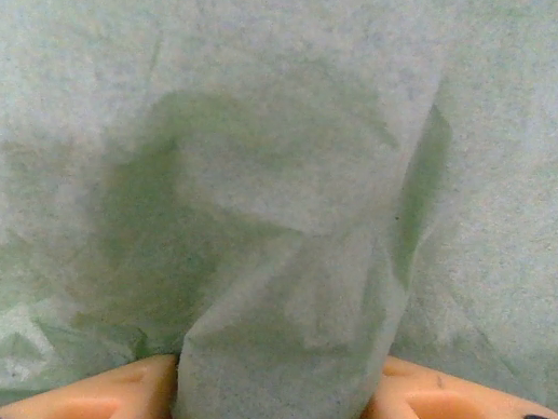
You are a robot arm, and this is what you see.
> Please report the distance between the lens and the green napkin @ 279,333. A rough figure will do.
In camera coordinates, the green napkin @ 279,333 has a depth of 3 inches.
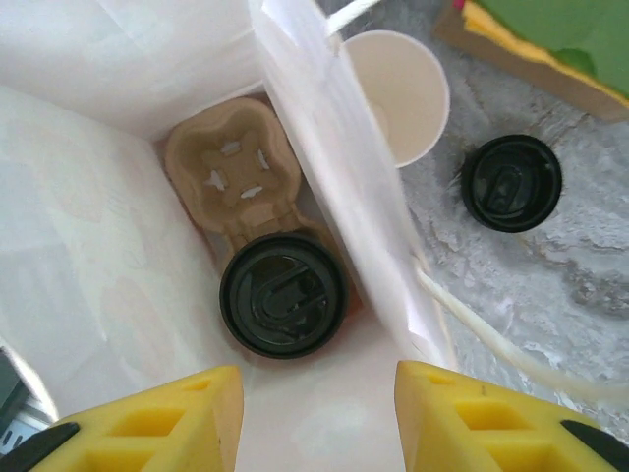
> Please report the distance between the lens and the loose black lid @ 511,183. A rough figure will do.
In camera coordinates, the loose black lid @ 511,183 has a depth of 14 inches.
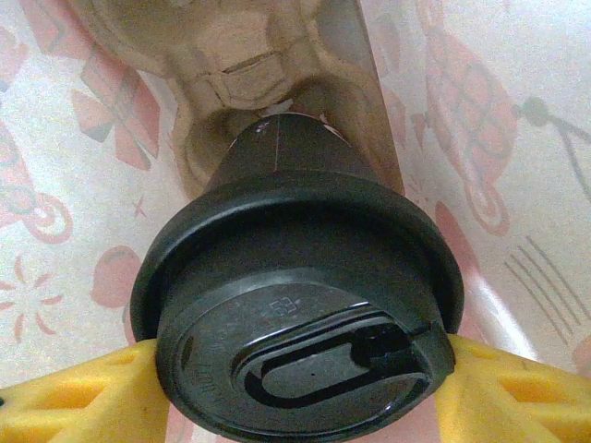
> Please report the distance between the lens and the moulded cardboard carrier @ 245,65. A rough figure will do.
In camera coordinates, the moulded cardboard carrier @ 245,65 has a depth of 6 inches.
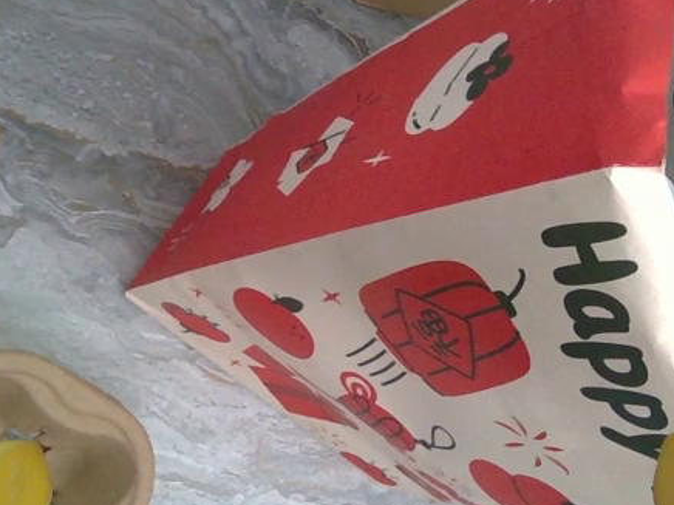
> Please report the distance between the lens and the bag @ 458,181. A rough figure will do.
In camera coordinates, the bag @ 458,181 has a depth of 5 inches.
